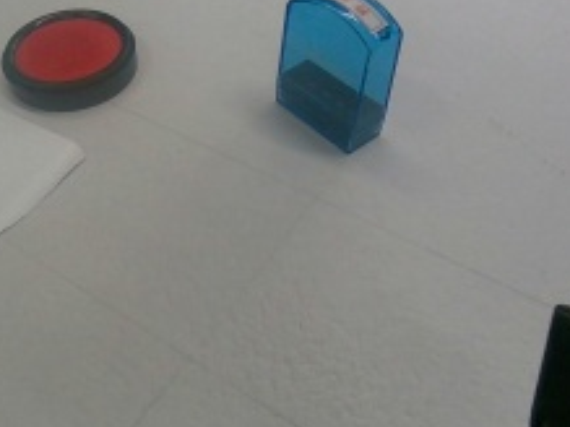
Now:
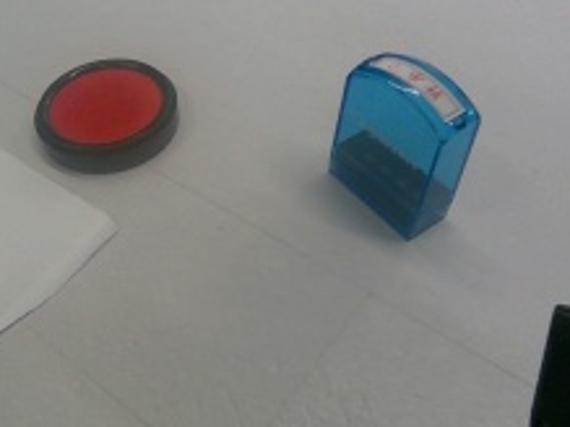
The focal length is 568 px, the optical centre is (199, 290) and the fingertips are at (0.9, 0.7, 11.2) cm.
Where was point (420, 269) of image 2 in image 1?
[359, 176]
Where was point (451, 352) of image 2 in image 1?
[389, 241]
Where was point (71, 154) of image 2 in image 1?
[38, 93]
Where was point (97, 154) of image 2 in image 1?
[63, 91]
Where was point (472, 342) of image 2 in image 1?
[406, 232]
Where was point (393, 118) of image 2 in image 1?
[328, 38]
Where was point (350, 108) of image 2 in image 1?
[291, 34]
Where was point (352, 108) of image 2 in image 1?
[294, 33]
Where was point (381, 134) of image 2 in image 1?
[320, 59]
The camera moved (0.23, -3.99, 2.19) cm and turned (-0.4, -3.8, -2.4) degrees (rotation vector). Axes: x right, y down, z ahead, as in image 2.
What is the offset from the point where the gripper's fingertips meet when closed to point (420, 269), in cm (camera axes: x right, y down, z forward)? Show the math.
In image 1: (359, 176)
Lens distortion: small
With the camera's turn undone = (359, 176) rotated by (0.4, 3.8, 2.4) degrees = (406, 177)
Parallax in y = 177 − 269 = -92 px
Pixels from centre = 177 − 290 = -113 px
Depth = (focal length × move down − pixels from centre × move ahead) ÷ parallax = (568 × (-3.99) − (-113) × 2.19) ÷ (-92) = (-2266.32 − (-247.47)) ÷ (-92) = -2018.85 ÷ (-92) = 21.9 cm
Right of the camera = (x − centre x) × depth ÷ focal length = (420 − 199) × 21.9 ÷ 568 = 8.5 cm
Down from the camera = (y − centre y) × depth ÷ focal length = (269 − 290) × 21.9 ÷ 568 = -0.8 cm
From the fingertips = (right, down, depth) − fingertips = (8.5, -0.8, 21.9) − (0.9, 0.7, 11.2) = (7.6, -1.5, 10.7) cm
Between the fingers? no
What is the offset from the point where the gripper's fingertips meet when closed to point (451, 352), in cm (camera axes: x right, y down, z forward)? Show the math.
In image 1: (389, 241)
Lens distortion: small
With the camera's turn undone = (389, 241) rotated by (0.4, 3.8, 2.4) degrees = (434, 245)
Parallax in y = 245 − 352 = -107 px
Pixels from centre = 245 − 290 = -45 px
Depth = (focal length × move down − pixels from centre × move ahead) ÷ parallax = (568 × (-3.99) − (-45) × 2.19) ÷ (-107) = (-2266.32 − (-98.55)) ÷ (-107) = -2167.77 ÷ (-107) = 20.3 cm
Right of the camera = (x − centre x) × depth ÷ focal length = (451 − 199) × 20.3 ÷ 568 = 9.0 cm
Down from the camera = (y − centre y) × depth ÷ focal length = (352 − 290) × 20.3 ÷ 568 = 2.2 cm
From the fingertips = (right, down, depth) − fingertips = (9.0, 2.2, 20.3) − (0.9, 0.7, 11.2) = (8.1, 1.5, 9.1) cm
Between the fingers? no
